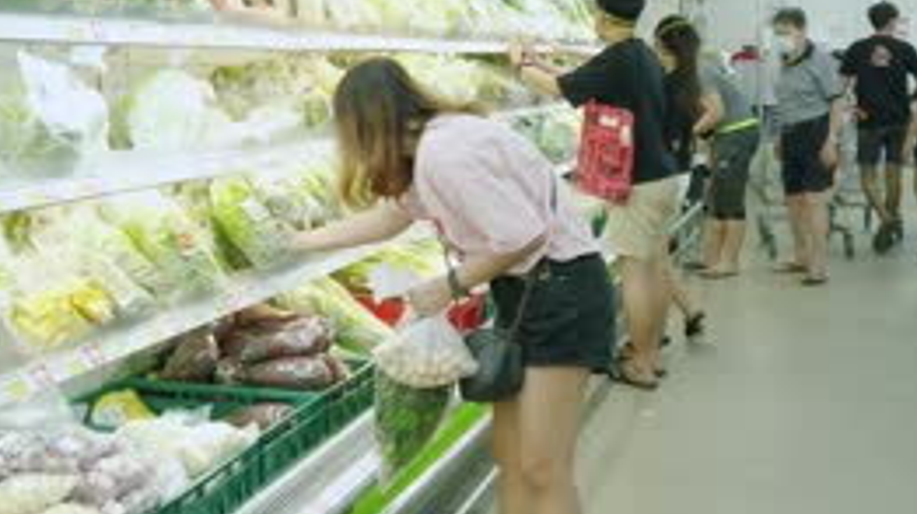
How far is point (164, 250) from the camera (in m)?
2.598
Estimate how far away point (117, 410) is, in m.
2.809
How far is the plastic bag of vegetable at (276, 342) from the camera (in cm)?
315.5
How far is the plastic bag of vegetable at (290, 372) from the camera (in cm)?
305.1
